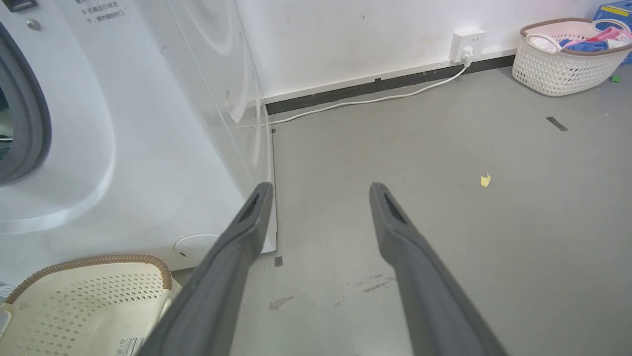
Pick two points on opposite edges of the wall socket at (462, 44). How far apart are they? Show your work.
Physical span ~ 10.9 cm
Endpoints: (451, 42), (482, 48)
Span in pixels = sqrt((482 - 451)**2 + (48 - 42)**2) = 32 px
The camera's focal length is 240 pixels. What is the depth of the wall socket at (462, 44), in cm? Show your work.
Distance from the camera = focal length * physical span / span in pixels = 240 * 10.9 / 32 = 81.8 cm
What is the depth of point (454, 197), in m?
0.563
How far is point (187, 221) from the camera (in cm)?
40.0
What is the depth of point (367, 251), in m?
0.511
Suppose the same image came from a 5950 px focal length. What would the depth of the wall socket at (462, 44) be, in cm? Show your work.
Distance from the camera = focal length * physical span / span in pixels = 5950 * 10.9 / 32 = 2026.7 cm
